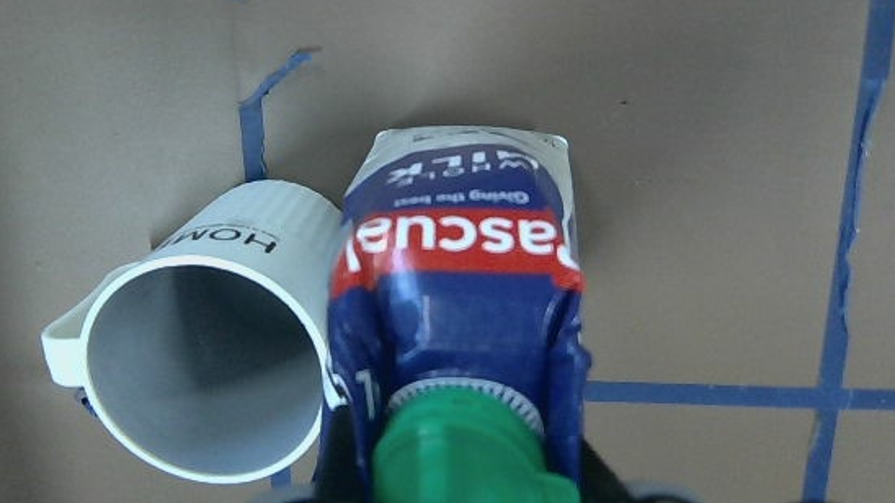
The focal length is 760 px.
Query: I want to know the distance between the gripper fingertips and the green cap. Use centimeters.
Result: 4.2 centimetres
